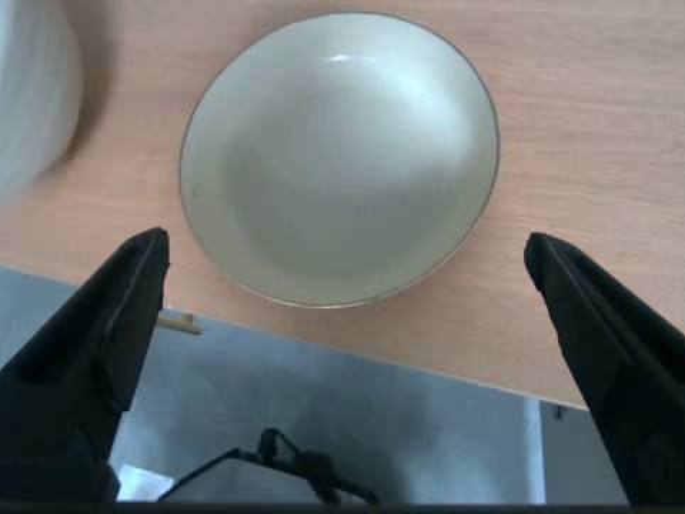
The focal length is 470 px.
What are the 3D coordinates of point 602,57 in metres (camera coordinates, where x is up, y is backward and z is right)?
(0.089, -0.216, 0.116)

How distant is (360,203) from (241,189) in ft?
0.18

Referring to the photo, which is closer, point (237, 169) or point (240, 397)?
point (237, 169)

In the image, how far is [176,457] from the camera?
0.98 metres

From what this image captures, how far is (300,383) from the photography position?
96.8cm

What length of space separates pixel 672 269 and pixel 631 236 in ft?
0.06

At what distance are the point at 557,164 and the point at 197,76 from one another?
178mm

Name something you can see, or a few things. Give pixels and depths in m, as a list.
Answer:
- bowl (340, 157): 0.216 m

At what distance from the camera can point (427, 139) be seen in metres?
0.21

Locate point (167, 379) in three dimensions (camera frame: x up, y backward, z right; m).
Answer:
(-0.270, -1.020, -0.387)

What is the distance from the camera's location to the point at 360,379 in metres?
0.95

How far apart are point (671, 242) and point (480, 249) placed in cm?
7.2

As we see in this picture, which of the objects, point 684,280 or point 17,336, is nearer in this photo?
point 684,280

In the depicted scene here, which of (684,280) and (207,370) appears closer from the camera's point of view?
(684,280)

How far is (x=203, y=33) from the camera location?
24.6cm

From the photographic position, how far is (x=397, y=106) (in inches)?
8.57

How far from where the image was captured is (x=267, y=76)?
0.23 m

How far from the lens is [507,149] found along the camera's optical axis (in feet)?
0.68
